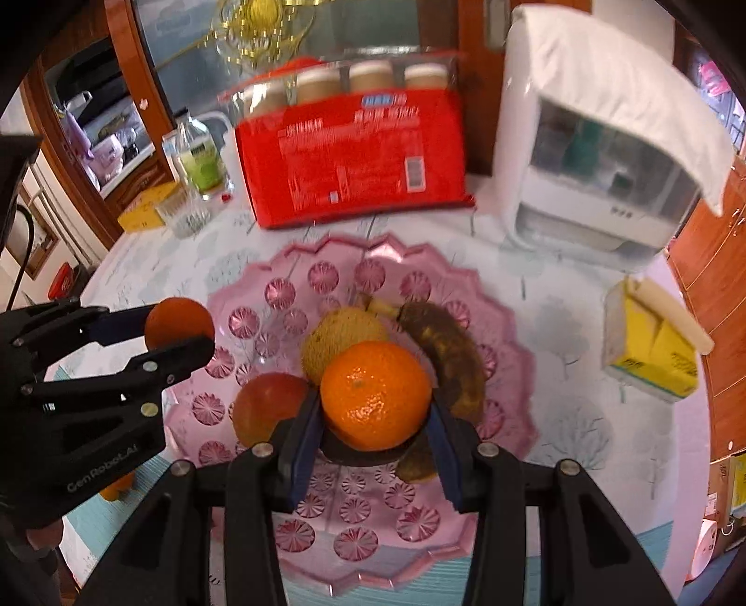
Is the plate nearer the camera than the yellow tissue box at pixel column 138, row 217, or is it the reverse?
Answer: the plate
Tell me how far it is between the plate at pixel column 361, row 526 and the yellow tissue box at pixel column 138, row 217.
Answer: around 67.2 cm
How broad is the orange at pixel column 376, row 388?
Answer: around 4.2 cm
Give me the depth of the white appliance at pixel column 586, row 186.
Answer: around 20.3 cm
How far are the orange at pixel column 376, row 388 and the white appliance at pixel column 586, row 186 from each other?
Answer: around 28.6 cm
